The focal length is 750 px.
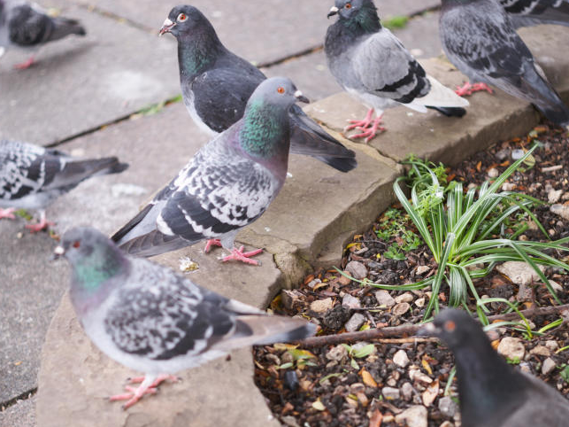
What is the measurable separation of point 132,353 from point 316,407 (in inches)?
28.2

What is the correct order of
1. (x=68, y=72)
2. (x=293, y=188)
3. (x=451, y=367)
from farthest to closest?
(x=68, y=72)
(x=293, y=188)
(x=451, y=367)

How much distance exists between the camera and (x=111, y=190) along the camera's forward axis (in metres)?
4.87

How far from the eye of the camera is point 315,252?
338 cm

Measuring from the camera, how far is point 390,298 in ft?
10.7

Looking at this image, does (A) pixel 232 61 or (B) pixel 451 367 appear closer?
(B) pixel 451 367

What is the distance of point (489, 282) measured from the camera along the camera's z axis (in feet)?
10.9

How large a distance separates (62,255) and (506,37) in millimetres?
2806

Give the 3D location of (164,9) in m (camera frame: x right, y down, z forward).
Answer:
(-1.08, -1.83, 6.68)

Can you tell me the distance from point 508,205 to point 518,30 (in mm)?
2073

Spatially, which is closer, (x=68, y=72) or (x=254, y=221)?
(x=254, y=221)

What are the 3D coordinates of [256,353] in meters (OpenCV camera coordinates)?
(-0.11, 0.56, 3.01)

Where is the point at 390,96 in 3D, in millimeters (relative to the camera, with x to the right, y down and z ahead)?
(557, -616, 3910)

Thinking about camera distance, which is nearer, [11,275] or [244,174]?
[244,174]

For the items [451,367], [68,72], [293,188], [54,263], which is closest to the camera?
[451,367]

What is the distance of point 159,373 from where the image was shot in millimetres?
2592

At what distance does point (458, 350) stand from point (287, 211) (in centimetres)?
142

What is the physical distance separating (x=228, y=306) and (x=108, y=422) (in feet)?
1.82

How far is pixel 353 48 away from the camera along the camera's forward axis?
4.07 meters

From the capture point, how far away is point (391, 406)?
276cm

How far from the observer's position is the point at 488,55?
4115 mm

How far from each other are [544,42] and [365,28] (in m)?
1.43

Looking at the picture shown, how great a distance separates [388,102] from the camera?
399cm
